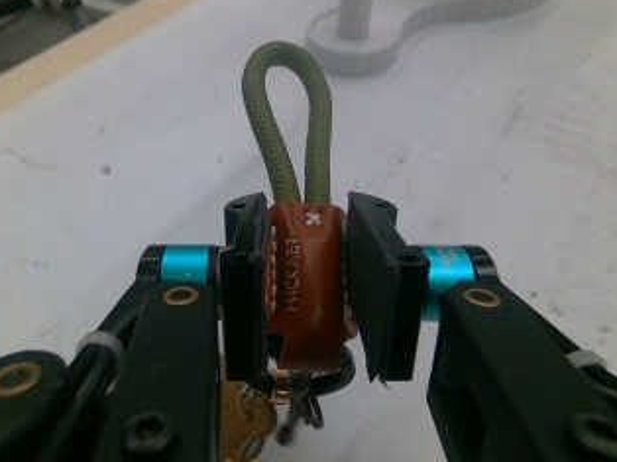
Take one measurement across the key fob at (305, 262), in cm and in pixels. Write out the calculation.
True size ≈ 3.9 cm
Edges: (300, 203), (315, 369)
Apparent size = √((315 − 300)² + (369 − 203)²) = 167 px
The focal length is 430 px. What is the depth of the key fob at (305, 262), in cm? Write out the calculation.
Distance = focal length × true size / apparent size = 430 × 3.9 / 167 = 10.0 cm
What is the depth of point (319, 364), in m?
0.09
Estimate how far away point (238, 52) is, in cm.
28.1
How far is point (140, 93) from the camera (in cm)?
26.0
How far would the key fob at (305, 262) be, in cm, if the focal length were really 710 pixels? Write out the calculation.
Distance = focal length × true size / apparent size = 710 × 3.9 / 167 = 16.6 cm
